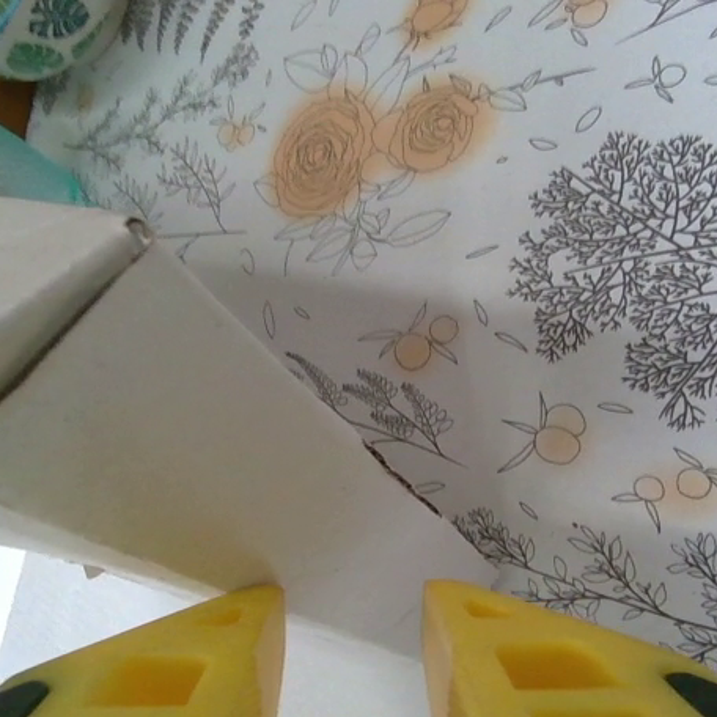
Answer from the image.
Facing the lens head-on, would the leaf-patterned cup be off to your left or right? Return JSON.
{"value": "right"}
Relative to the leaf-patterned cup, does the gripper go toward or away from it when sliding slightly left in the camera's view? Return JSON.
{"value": "toward"}
